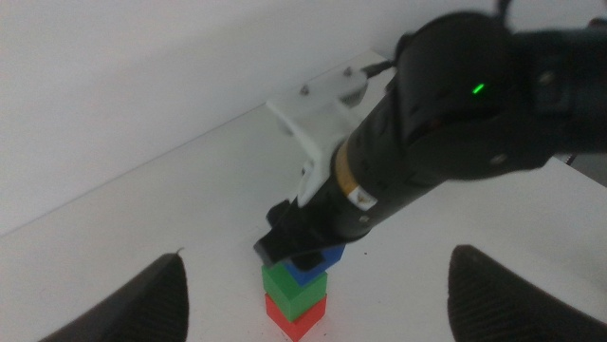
**Question:** how far away is pixel [27, 137] from pixel [463, 222]
In mm, please. Format: JSON
**Answer:** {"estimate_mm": 582}

**Question:** Estimate, in the real 3D scene, the distance from pixel [569, 218] to pixel [548, 87]. In mm, please. Format: JSON
**Answer:** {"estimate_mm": 518}

**Question:** Can you tell me which is farther away, pixel [548, 87] or pixel [555, 230]? Format: JSON
**Answer:** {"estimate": "pixel [555, 230]"}

**Question:** What's the depth to pixel [520, 102], in mm? Format: JSON
**Answer:** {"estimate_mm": 170}

